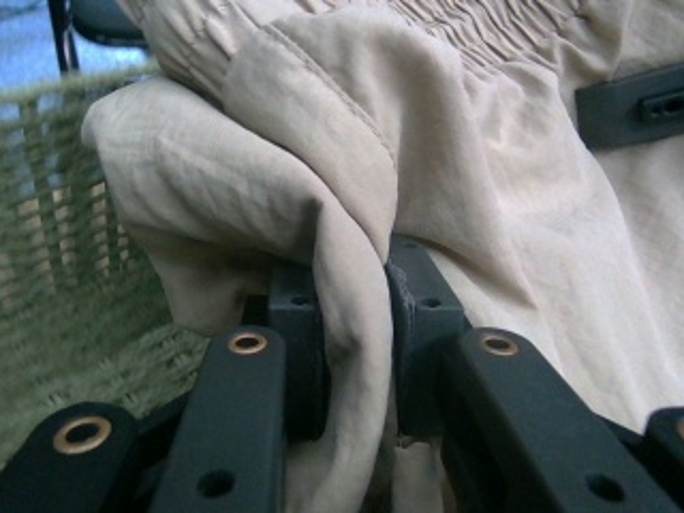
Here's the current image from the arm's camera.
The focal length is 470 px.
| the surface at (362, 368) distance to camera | 0.077 metres. |
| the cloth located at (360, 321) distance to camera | 0.078 metres. |
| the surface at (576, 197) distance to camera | 0.166 metres. |
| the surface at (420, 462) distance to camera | 0.082 metres. |
